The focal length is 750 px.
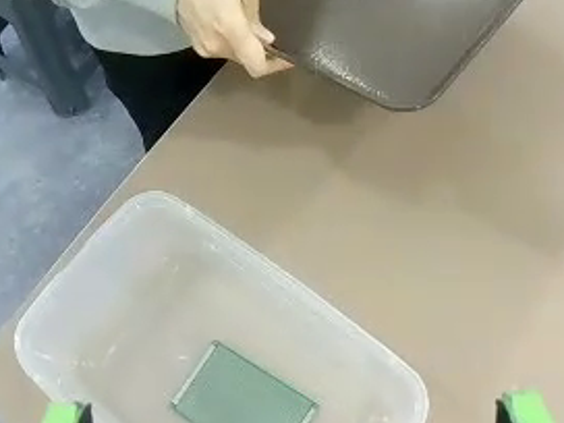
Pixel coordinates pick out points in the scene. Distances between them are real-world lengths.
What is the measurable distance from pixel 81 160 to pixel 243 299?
1.189 metres

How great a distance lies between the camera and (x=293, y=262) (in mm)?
746

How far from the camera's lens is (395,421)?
0.638 m

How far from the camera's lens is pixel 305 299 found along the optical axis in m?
0.629

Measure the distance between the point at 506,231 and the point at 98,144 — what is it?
1292 millimetres

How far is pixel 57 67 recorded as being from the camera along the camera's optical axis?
1.716m

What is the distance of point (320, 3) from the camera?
0.671 metres

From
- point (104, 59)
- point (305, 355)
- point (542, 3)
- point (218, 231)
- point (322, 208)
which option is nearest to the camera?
point (218, 231)

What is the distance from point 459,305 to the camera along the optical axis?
720 mm

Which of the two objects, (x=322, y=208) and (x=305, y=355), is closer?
(x=305, y=355)

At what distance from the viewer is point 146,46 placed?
0.859 metres

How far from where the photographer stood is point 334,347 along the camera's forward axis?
2.192 feet

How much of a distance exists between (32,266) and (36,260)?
18 mm

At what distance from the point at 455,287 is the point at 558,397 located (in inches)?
5.95

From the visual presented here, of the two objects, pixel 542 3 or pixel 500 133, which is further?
pixel 542 3

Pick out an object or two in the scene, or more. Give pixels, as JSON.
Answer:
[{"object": "clear tub", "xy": [94, 297]}]

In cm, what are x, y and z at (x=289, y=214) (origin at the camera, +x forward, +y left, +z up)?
(76.9, -0.7, -0.3)

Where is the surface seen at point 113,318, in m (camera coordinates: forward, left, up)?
(0.721, 0.167, -0.106)
